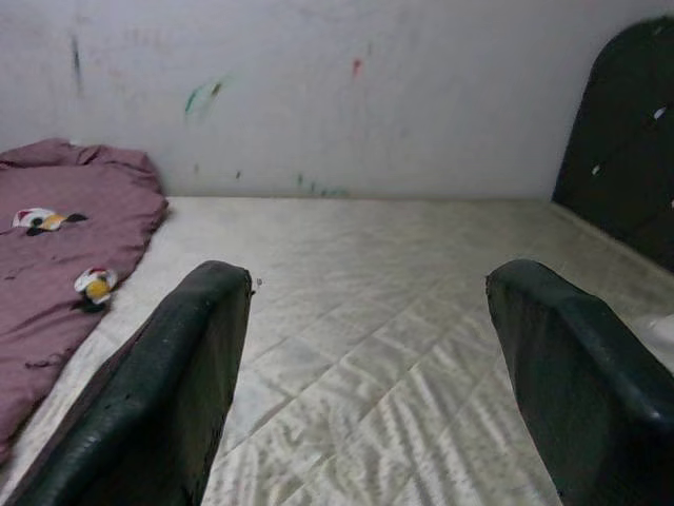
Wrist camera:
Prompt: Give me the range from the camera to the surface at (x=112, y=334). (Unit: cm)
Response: The surface at (x=112, y=334) sits about 70.6 centimeters away.

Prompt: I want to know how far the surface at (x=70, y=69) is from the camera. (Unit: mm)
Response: It's about 1082 millimeters away.

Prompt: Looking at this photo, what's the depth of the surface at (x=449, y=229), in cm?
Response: The surface at (x=449, y=229) sits about 116.5 centimeters away.

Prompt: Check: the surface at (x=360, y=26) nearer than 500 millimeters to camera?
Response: No

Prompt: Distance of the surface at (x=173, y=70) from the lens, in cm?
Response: About 111.4 centimeters from the camera.

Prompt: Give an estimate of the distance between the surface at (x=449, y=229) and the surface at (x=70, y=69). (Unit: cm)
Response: 105.8 centimeters

